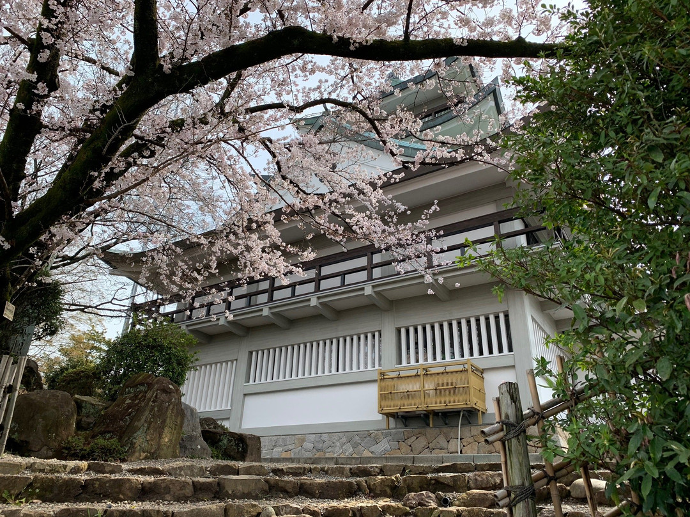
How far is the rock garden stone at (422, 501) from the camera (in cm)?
449.2
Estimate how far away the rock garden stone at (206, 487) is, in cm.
474.6
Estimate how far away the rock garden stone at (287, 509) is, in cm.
410.9
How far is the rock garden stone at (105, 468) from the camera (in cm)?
493.9
